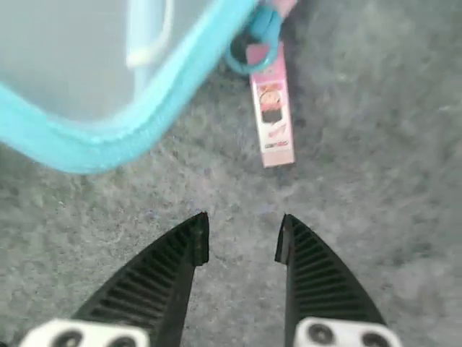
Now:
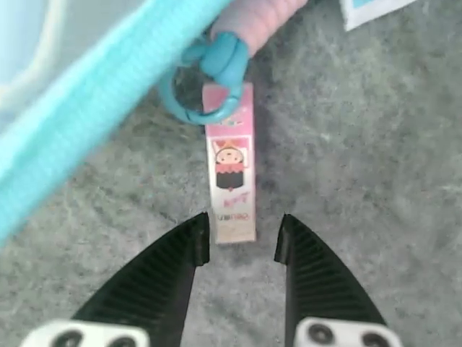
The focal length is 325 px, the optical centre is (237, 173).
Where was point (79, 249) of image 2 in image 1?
[162, 187]
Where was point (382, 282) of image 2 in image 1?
[398, 194]
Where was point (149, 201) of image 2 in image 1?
[211, 144]
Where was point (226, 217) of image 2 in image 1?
[270, 146]
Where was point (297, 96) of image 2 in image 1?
[316, 49]
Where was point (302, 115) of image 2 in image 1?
[321, 63]
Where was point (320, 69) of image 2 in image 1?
[333, 26]
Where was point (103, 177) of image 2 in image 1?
[176, 129]
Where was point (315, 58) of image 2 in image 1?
[327, 17]
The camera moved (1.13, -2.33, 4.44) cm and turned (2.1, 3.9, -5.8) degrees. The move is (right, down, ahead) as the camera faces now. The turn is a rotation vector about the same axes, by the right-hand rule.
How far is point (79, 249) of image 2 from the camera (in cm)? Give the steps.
Same point in image 1: (162, 187)
Lens distortion: small
Without the rotation = (162, 187) rotated by (-2.1, -3.9, 5.8) degrees = (136, 190)
Shift in y = 190 − 249 = -59 px
Pixels from centre = 190 − 173 = 17 px
Depth = (focal length × move down − pixels from centre × move ahead) / shift = (325 × (-2.33) − 17 × 4.44) / (-59) = (-757.25 − 75.48) / (-59) = -832.73 / (-59) = 14.1 cm
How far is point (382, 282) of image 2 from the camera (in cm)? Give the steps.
Same point in image 1: (398, 194)
Lens distortion: small
Without the rotation = (398, 194) rotated by (-2.1, -3.9, 5.8) degrees = (368, 220)
Shift in y = 220 − 282 = -62 px
Pixels from centre = 220 − 173 = 47 px
Depth = (focal length × move down − pixels from centre × move ahead) / shift = (325 × (-2.33) − 47 × 4.44) / (-62) = (-757.25 − 208.68) / (-62) = -965.93 / (-62) = 15.6 cm
